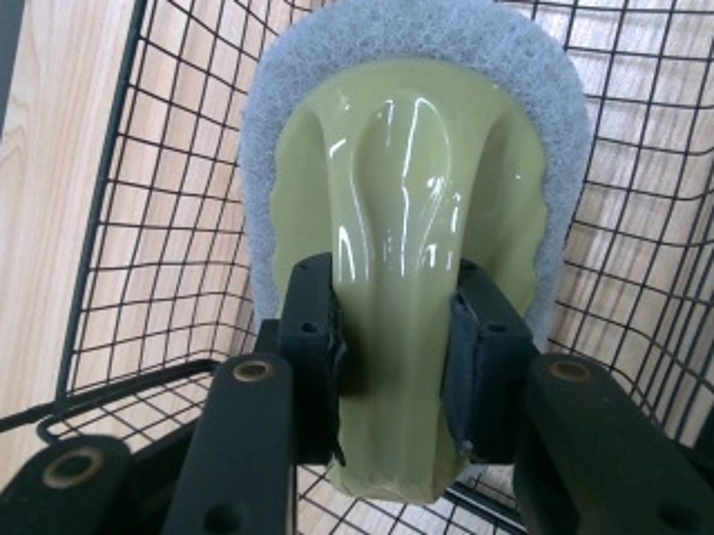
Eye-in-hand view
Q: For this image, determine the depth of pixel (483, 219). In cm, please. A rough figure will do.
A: 10 cm
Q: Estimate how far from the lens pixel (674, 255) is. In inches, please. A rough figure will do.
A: 6 in
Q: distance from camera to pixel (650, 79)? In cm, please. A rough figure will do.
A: 15 cm
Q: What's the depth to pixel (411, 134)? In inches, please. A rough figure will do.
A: 3 in
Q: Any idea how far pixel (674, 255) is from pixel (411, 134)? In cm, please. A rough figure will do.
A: 11 cm
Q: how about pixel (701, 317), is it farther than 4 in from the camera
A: yes
